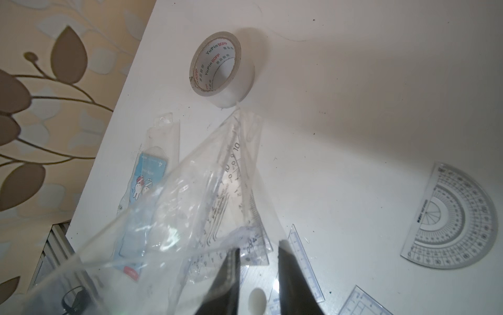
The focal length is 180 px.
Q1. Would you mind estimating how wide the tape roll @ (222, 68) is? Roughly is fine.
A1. Around 11 centimetres, I'd say.

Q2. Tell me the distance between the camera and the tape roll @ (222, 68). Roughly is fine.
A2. That's 31 centimetres.

